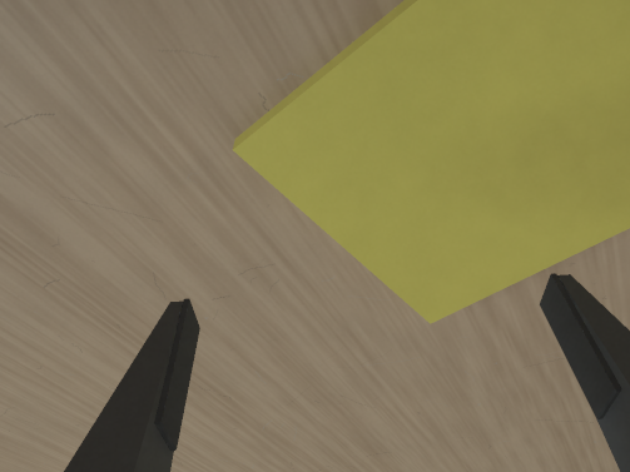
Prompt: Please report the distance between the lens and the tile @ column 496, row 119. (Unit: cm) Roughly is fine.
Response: 13 cm

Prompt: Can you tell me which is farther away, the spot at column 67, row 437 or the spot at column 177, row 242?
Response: the spot at column 67, row 437

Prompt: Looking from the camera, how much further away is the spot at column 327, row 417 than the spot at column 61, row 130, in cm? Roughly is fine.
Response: 12 cm

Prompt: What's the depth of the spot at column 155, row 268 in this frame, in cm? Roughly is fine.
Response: 18 cm

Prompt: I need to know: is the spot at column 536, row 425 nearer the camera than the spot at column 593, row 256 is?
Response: no

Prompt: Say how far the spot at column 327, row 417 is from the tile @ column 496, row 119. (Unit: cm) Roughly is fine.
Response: 19 cm

